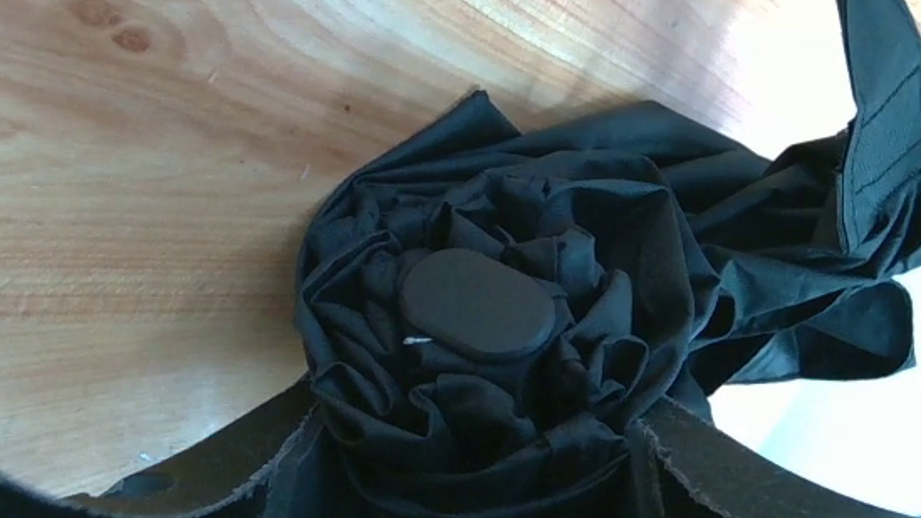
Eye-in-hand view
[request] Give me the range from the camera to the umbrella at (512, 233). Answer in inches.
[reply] 5.1in
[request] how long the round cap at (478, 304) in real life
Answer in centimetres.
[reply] 2.4cm
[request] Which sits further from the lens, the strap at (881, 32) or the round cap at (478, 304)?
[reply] The strap
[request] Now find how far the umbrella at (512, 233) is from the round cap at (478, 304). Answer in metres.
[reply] 0.023m
